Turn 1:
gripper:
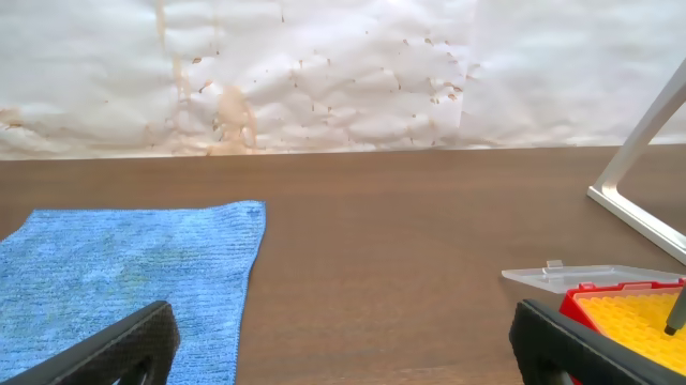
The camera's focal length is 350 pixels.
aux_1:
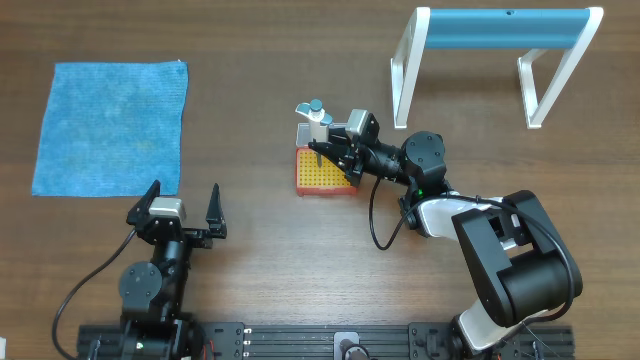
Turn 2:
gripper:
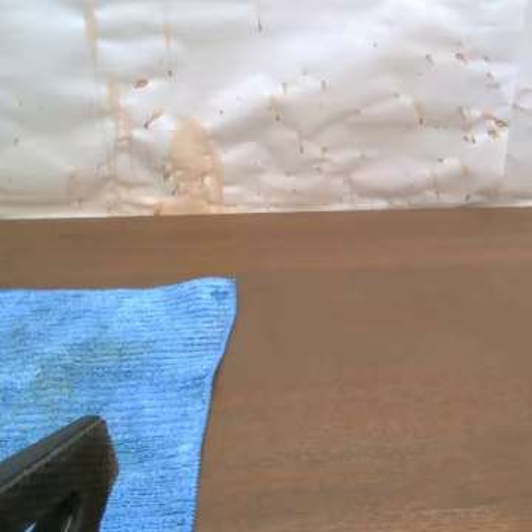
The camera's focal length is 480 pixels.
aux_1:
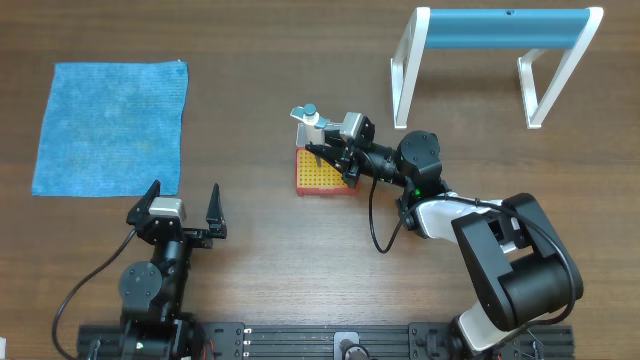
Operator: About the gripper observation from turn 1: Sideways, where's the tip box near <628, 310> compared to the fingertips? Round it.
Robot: Maybe 8 inches right.
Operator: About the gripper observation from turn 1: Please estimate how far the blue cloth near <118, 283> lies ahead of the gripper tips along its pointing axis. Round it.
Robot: 7 inches in the pointing direction.
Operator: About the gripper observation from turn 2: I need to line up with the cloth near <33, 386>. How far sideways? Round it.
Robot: Just about 9 inches left.
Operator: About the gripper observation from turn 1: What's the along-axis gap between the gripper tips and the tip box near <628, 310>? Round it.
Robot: Estimated 5 inches.
